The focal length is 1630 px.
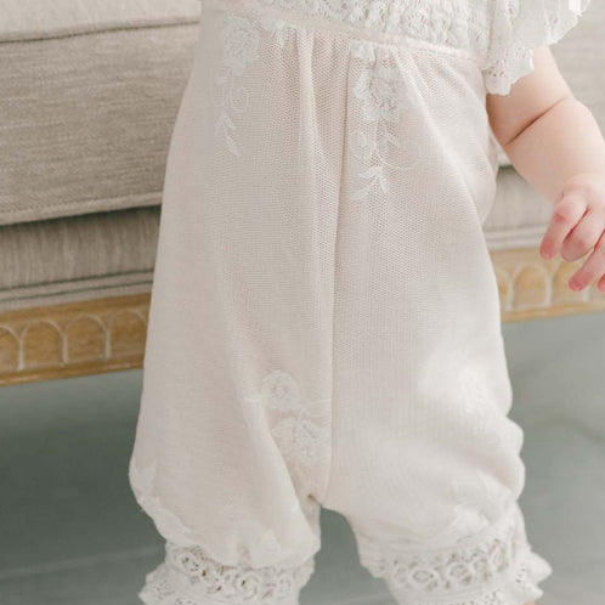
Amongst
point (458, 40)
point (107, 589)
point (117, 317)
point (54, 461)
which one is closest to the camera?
point (458, 40)

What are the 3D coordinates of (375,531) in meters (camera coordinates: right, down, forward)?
(0.05, 0.15, 1.09)

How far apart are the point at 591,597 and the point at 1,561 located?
1.71 feet

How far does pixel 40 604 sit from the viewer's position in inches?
55.2

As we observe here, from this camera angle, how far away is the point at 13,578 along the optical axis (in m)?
1.44

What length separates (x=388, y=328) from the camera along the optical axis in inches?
39.7

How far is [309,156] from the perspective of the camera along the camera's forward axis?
0.96 m

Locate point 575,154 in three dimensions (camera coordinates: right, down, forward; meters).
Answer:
(0.17, -0.09, 1.00)

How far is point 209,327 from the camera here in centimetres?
101

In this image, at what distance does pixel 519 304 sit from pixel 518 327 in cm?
73

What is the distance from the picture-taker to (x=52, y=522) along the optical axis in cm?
155

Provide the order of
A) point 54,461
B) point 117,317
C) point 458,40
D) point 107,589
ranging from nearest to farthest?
point 458,40
point 117,317
point 107,589
point 54,461

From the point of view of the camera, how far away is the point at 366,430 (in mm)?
1027

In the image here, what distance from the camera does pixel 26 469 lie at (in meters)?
1.67

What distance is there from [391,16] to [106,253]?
306mm

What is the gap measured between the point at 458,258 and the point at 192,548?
0.86 feet

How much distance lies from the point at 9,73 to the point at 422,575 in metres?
0.44

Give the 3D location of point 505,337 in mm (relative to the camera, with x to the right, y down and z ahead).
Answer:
(240, 41, 1941)

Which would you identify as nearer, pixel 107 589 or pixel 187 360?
pixel 187 360

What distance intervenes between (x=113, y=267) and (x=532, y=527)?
1.78ft

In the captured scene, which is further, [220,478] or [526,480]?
[526,480]

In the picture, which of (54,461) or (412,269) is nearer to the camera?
(412,269)

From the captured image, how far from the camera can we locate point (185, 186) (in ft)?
3.28
